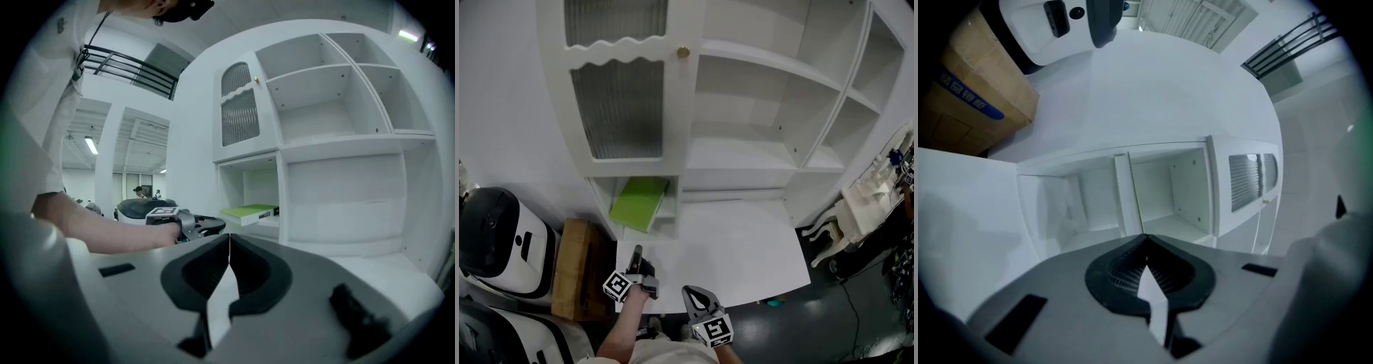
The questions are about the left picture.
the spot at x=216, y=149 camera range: 491 mm
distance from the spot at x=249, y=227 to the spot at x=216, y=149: 505 mm
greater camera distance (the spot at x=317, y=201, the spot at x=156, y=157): the spot at x=156, y=157
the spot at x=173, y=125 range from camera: 1519 mm
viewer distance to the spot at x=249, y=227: 637 mm
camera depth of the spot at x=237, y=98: 429 mm
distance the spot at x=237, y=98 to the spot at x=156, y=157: 4521 mm
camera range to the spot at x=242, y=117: 410 mm
